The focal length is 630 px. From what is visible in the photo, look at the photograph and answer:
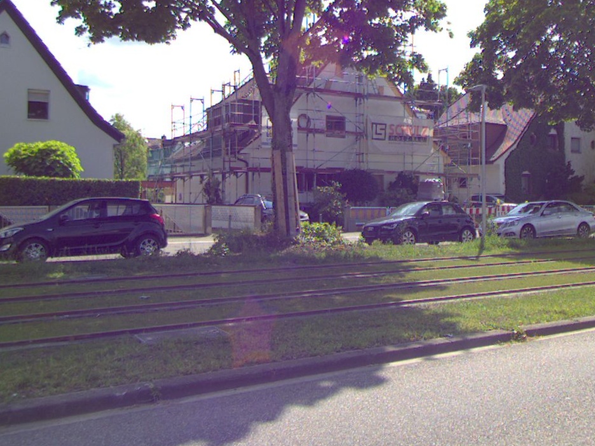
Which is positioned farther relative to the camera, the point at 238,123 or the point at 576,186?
the point at 576,186

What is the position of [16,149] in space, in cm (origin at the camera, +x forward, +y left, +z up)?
(2246, 1005, 255)

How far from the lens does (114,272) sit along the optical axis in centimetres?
1149

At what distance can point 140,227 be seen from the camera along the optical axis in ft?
50.0

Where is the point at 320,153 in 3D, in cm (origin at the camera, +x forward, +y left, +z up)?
(3305, -121, 358)

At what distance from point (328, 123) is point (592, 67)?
13795 millimetres

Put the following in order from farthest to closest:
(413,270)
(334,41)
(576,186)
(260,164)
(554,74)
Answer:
(576,186)
(260,164)
(554,74)
(334,41)
(413,270)

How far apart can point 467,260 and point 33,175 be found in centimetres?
1467

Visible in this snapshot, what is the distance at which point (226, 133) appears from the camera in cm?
2933

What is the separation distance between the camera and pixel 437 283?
10137 millimetres

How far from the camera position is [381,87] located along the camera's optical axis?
3488cm

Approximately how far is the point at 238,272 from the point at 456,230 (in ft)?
34.0

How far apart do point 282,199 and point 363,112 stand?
19.1m

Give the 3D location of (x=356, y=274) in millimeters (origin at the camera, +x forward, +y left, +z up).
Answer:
(11339, -1075, -879)

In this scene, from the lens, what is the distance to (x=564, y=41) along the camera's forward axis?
24133 millimetres

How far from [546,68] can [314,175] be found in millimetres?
12392

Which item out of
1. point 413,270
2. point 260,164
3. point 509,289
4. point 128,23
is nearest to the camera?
point 509,289

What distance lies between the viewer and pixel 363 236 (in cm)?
1904

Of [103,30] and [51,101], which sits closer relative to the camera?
[103,30]

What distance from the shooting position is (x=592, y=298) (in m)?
8.34

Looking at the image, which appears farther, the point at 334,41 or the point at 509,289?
the point at 334,41

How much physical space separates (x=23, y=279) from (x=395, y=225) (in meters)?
10.8

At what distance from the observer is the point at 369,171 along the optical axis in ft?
105
